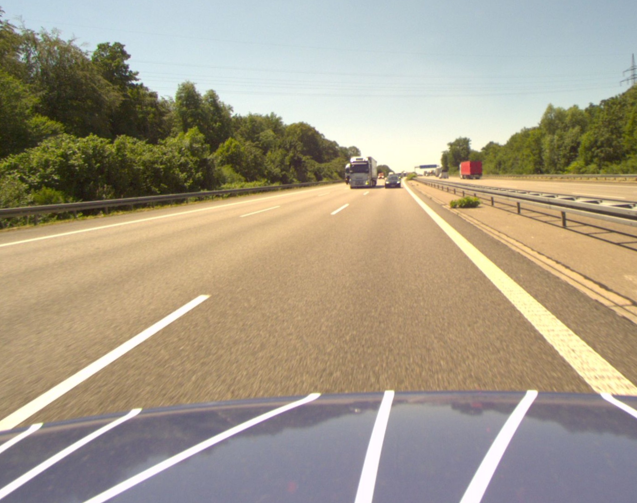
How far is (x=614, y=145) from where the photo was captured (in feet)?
144

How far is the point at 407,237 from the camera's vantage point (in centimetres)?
1076

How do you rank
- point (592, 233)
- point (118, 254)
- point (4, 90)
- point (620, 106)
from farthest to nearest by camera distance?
point (620, 106), point (4, 90), point (118, 254), point (592, 233)

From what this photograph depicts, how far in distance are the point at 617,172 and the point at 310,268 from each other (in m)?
48.4

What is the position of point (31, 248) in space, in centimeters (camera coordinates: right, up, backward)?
(-734, 24, -1267)

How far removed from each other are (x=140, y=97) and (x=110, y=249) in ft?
223

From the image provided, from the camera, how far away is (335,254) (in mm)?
9176

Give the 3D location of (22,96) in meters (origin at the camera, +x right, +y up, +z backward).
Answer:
(-26.86, 14.68, -42.51)

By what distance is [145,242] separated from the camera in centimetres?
1265

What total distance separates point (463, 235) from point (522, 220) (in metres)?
3.38

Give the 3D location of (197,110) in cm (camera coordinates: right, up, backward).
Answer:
(-1988, 2391, -7268)

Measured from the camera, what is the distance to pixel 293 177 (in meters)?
69.5

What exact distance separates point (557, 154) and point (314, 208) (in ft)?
167

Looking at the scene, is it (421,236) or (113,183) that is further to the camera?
(113,183)

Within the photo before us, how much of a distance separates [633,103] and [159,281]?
58.7 metres

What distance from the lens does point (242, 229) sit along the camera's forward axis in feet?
46.9

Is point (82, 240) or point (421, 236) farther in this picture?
point (82, 240)

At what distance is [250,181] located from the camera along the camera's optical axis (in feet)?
172

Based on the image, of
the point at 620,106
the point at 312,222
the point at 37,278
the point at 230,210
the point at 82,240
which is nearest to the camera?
the point at 37,278

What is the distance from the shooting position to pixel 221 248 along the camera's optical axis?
10776 millimetres

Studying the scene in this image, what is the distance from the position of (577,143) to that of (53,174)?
58.1 meters

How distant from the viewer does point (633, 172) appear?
3777 cm

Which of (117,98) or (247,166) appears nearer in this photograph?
(247,166)
